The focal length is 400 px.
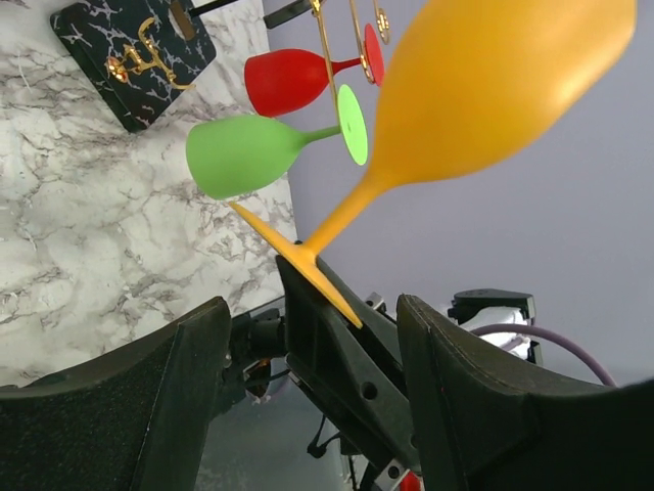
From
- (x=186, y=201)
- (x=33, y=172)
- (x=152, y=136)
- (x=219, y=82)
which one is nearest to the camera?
(x=33, y=172)

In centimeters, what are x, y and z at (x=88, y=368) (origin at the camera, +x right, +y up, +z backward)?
(-5.0, -2.4, -8.1)

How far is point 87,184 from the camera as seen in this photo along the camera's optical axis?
429mm

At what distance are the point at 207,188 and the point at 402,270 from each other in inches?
21.86

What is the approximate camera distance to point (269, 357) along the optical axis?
0.672 metres

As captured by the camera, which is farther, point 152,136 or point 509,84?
point 152,136

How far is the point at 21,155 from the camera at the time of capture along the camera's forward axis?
36.8 centimetres

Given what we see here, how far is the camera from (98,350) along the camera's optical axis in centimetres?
41.8

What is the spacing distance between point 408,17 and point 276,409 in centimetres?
82.3

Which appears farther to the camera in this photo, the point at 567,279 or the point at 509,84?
the point at 567,279

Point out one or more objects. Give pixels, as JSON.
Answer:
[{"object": "orange wine glass", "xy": [492, 81]}]

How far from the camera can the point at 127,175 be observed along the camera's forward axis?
1.578ft

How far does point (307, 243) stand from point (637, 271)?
80.4 cm

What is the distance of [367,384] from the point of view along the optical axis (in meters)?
0.204

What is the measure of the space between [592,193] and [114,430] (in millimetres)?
865

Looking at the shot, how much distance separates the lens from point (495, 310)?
1.642ft

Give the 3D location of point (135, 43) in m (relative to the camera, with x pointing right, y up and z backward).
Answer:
(-0.242, 0.257, -0.491)

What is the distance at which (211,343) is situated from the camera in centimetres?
12.4
